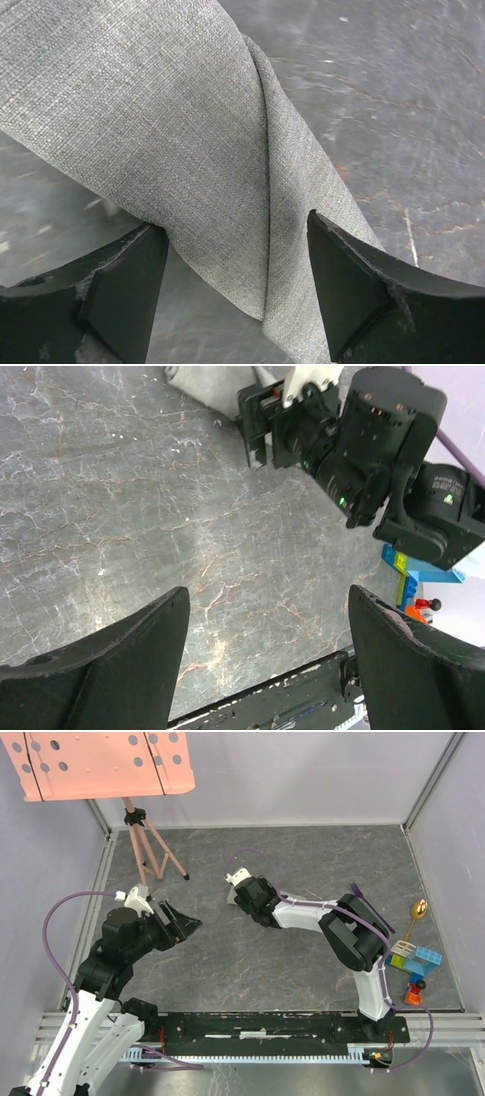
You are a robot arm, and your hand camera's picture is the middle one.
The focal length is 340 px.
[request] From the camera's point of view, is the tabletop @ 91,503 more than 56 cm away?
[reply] no
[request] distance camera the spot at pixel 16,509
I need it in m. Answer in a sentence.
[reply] The depth of the spot at pixel 16,509 is 0.283 m.
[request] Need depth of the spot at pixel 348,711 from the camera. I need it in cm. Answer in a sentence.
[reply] The estimated depth of the spot at pixel 348,711 from the camera is 55.5 cm.
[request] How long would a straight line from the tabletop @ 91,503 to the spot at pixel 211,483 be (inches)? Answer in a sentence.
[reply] The 3D distance between the tabletop @ 91,503 and the spot at pixel 211,483 comes to 5.3 in.
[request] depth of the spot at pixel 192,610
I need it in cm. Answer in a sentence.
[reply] The estimated depth of the spot at pixel 192,610 from the camera is 37.9 cm.
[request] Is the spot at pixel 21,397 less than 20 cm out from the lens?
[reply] no
